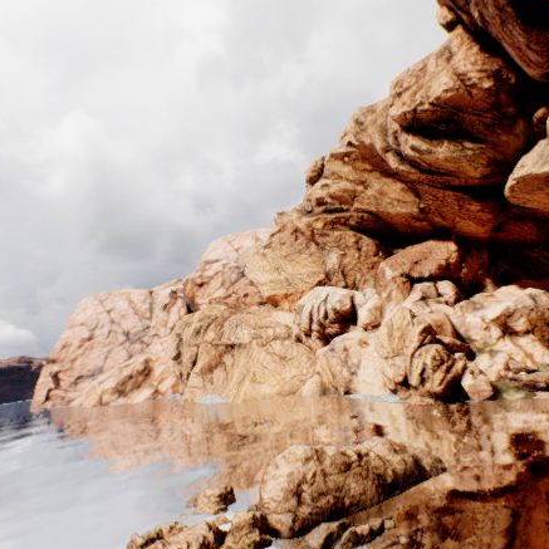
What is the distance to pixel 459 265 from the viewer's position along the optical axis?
4777cm

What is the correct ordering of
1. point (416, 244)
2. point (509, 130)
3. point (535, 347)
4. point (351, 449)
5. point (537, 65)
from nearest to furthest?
point (351, 449), point (537, 65), point (509, 130), point (535, 347), point (416, 244)

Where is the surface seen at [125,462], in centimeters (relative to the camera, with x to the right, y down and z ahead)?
(-1096, 1386, 2862)

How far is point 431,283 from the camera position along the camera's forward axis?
4496cm

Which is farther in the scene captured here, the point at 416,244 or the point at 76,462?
the point at 416,244

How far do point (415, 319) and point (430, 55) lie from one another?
2459 cm

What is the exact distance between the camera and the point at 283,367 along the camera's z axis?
55.0 metres

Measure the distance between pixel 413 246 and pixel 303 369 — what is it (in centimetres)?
2174

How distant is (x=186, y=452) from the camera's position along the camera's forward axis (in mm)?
29017

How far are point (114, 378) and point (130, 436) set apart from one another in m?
42.6

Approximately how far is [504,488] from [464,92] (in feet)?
95.9

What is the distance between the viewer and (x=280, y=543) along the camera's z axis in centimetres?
1391

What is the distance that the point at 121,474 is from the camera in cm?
2574

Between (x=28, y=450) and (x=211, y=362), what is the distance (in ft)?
90.2

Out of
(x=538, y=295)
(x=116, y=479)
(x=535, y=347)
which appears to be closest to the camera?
(x=116, y=479)

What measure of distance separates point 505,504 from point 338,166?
4572 centimetres

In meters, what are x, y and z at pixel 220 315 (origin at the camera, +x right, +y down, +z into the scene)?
(-9.35, 7.34, 68.68)

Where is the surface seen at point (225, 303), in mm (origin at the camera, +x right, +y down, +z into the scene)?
(-9247, 5651, 74959)

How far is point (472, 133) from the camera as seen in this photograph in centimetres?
3510

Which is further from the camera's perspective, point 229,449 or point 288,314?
point 288,314

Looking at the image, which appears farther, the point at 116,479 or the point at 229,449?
the point at 229,449

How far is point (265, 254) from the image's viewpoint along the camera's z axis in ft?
228

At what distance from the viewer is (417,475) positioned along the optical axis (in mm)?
17536
